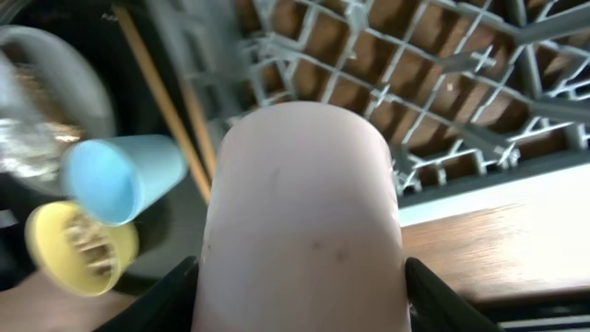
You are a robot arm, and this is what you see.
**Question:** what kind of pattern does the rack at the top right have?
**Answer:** it has a criss-cross grid pattern with open gaps.

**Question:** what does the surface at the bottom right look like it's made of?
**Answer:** it looks like it's made of wood.

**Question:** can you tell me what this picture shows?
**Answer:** a gripper's view of a big pale, pinkish-brown object up close, with a grey dish rack, a blue cup, a yellow cup and some other blurry items behind it.

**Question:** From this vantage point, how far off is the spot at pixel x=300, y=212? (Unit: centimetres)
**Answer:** 7.2 centimetres

